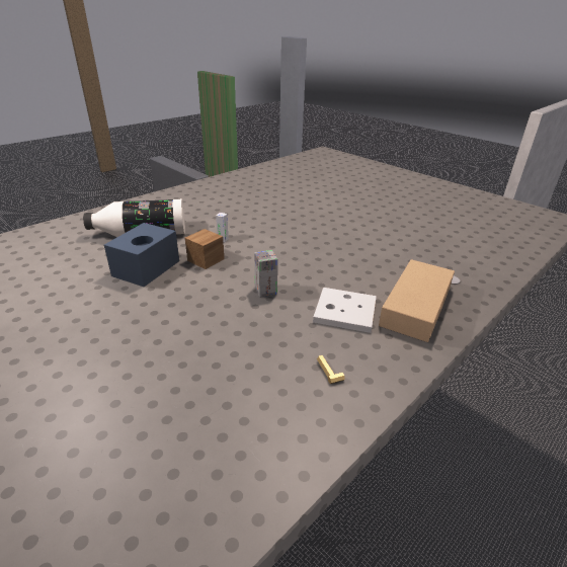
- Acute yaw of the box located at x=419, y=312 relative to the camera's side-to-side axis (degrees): 61 degrees
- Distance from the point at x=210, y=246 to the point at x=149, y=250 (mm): 96 millimeters
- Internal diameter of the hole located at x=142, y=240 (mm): 33 millimeters
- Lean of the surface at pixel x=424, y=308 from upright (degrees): 90 degrees
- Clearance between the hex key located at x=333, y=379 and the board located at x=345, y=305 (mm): 69 millimeters
